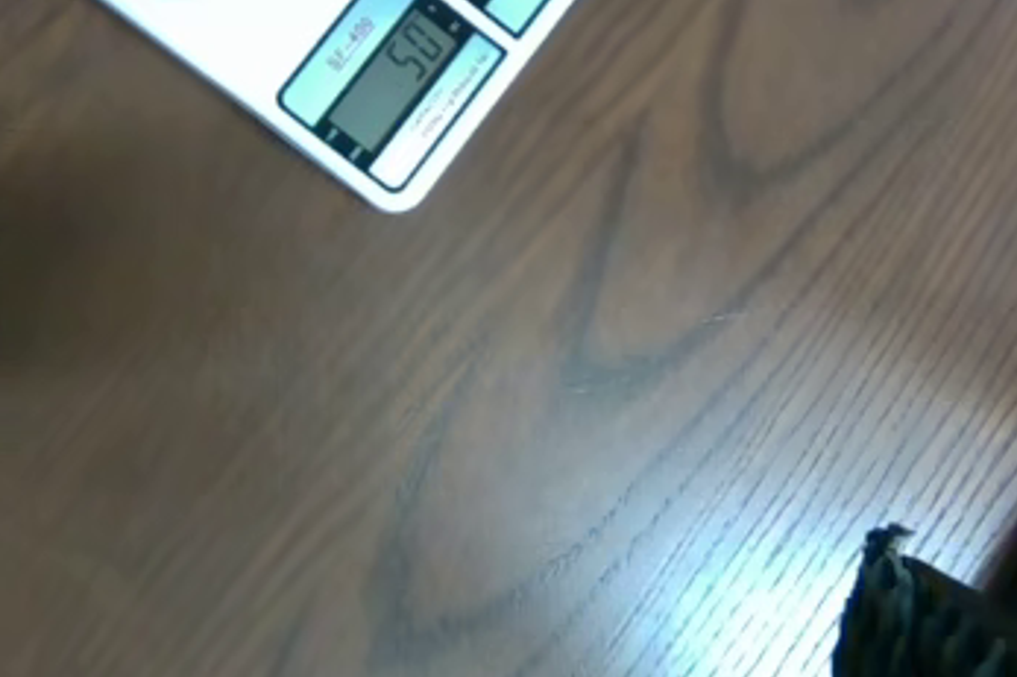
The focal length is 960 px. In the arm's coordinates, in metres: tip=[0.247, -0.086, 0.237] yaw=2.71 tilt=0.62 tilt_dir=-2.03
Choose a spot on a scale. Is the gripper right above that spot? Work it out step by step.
Scale: at (359, 4)
Spot straight below the gripper: (385, 484)
Offset right in the picture: about -0.012 m
Offset up in the picture: about 0.170 m
Picture right, in the arm's axes = (cos(yaw), sin(yaw)) = (cos(2.71), sin(2.71)) = (-0.908, 0.418)
Picture up, in the arm's axes = (-sin(yaw), cos(yaw)) = (-0.418, -0.908)
Move = offset right * picture right + offset up * picture up = -0.012 * (-0.908, 0.418) + 0.170 * (-0.418, -0.908) = (-0.060, -0.159) m
Target = tip + move = (0.247, -0.086) + (-0.060, -0.159) = (0.187, -0.245) m
Distance to move = sqrt((-0.060)^2 + (-0.159)^2) = 0.170 m
Lined up (within 0.02 m)? 0.170 >= 0.02, so no
